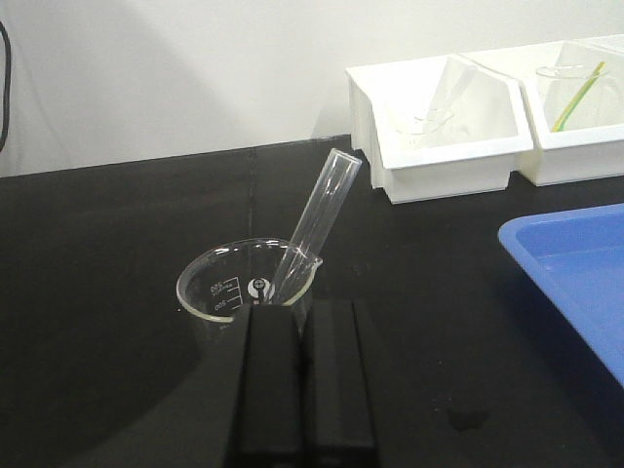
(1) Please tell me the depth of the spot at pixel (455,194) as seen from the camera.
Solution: 0.543 m.
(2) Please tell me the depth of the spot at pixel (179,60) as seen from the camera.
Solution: 0.717 m.
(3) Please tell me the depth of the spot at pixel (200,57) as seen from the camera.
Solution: 0.716 m.
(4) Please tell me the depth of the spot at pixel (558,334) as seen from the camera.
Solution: 0.344 m.
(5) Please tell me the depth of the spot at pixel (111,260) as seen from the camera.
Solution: 0.498 m.
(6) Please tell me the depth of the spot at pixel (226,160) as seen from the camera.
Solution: 0.724 m.
